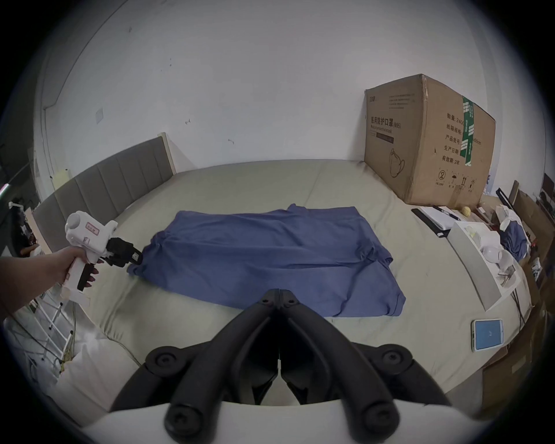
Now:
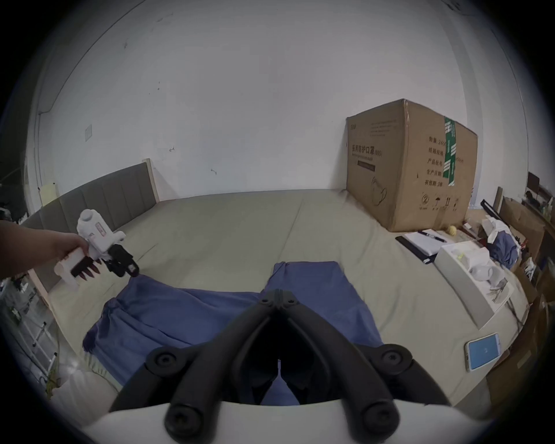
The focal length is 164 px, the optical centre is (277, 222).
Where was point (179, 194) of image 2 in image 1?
[196, 165]
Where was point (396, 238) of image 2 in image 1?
[412, 210]
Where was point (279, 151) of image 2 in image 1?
[296, 121]
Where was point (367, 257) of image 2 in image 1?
[383, 225]
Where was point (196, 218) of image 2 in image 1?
[215, 186]
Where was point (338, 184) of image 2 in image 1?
[356, 155]
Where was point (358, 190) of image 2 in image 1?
[376, 161]
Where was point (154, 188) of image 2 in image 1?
[171, 160]
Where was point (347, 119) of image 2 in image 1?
[366, 91]
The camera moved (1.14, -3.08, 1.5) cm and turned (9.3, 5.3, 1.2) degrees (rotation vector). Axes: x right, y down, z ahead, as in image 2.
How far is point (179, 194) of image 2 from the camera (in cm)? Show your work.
Match in image 1: (196, 165)
Lens distortion: too large to triangulate
Estimated depth ≈ 116.7 cm
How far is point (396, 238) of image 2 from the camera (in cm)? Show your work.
Match in image 1: (412, 210)
Lens distortion: too large to triangulate
Estimated depth ≈ 49.0 cm
